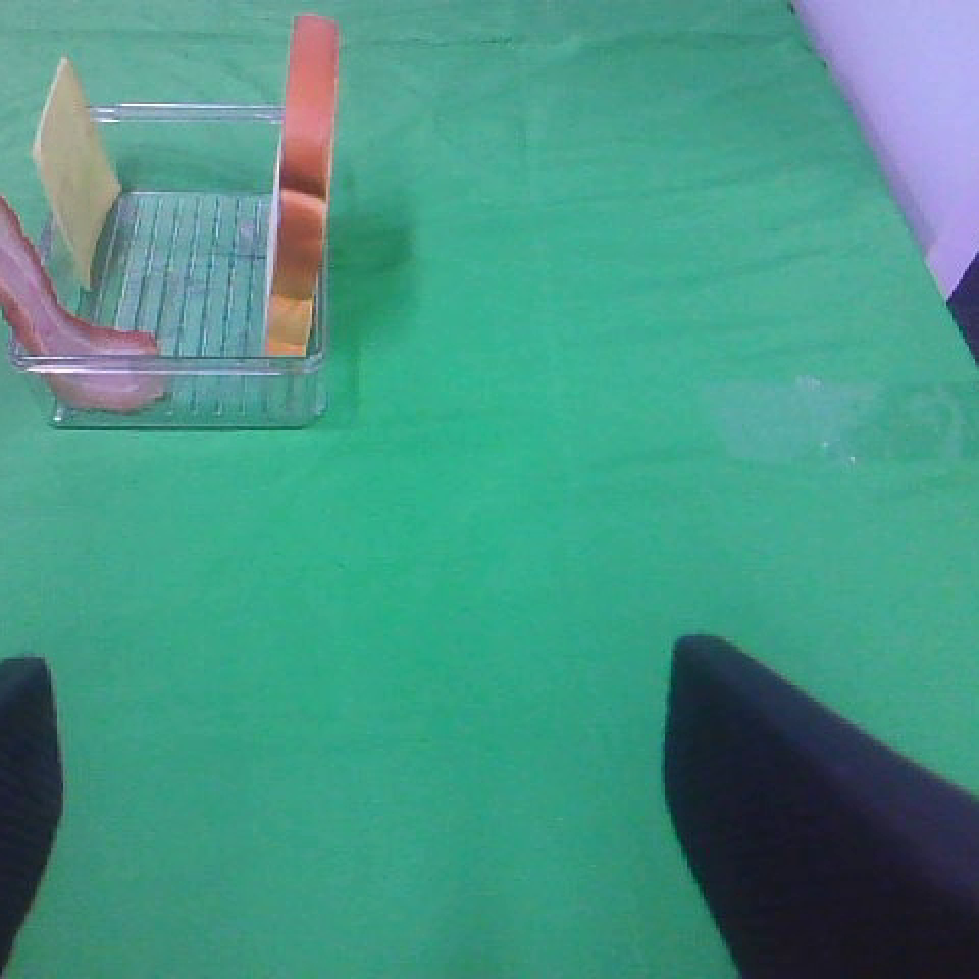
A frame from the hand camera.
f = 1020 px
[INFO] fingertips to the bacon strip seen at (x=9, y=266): 353 mm
